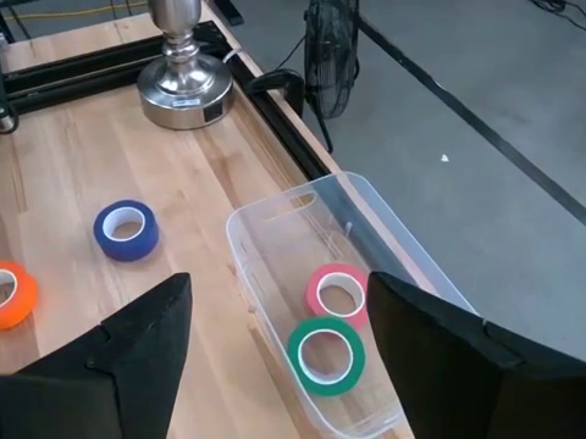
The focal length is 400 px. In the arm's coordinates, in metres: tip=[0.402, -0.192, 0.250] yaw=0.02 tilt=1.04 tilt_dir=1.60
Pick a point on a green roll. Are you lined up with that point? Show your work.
Green roll: pixel (331, 384)
Going straight down, the gripper lands: below the picture
Error right in the picture ≈ 0.050 m
Error up in the picture ≈ 0.037 m
Picture right, in the arm's axes = (cos(yaw), sin(yaw)) = (cos(0.02), sin(0.02)) = (1.000, 0.020)
Picture up, in the arm's axes = (-sin(yaw), cos(yaw)) = (-0.020, 1.000)
Move = error right · picture right + error up · picture up = 0.050 · (1.000, 0.020) + 0.037 · (-0.020, 1.000) = (0.049, 0.038) m
Target = tip + move = (0.402, -0.192) + (0.049, 0.038) = (0.451, -0.154) m
Distance to move = √(0.049² + 0.038²) = 0.062 m
Lined up (within 0.02 m)? 0.062 ≥ 0.02, so no
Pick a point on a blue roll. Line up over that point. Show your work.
Blue roll: pixel (131, 249)
Going straight down, the gripper lands: below the picture
Error right in the picture ≈ -0.131 m
Error up in the picture ≈ 0.169 m
Picture right, in the arm's axes = (cos(yaw), sin(yaw)) = (cos(0.02), sin(0.02)) = (1.000, 0.020)
Picture up, in the arm's axes = (-sin(yaw), cos(yaw)) = (-0.020, 1.000)
Move = error right · picture right + error up · picture up = -0.131 · (1.000, 0.020) + 0.169 · (-0.020, 1.000) = (-0.134, 0.166) m
Target = tip + move = (0.402, -0.192) + (-0.134, 0.166) = (0.268, -0.026) m
Distance to move = √((-0.134)² + 0.166²) = 0.213 m
Already lined up (within 0.02 m)? 0.213 ≥ 0.02, so no
